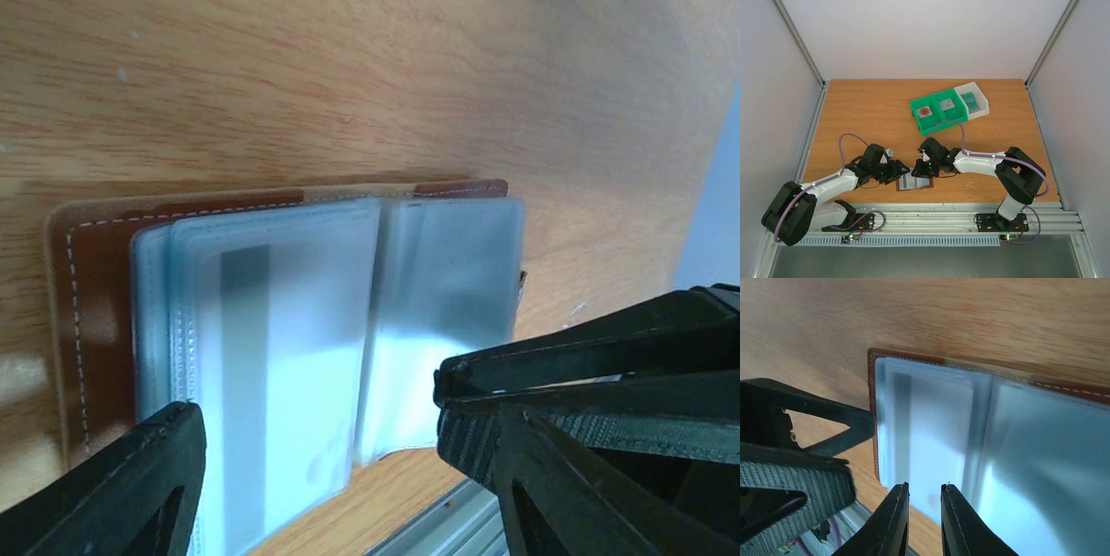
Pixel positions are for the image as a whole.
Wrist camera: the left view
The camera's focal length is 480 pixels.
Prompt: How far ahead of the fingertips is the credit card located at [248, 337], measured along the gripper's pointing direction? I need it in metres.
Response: 0.020

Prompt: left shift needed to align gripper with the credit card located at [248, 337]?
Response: Yes.

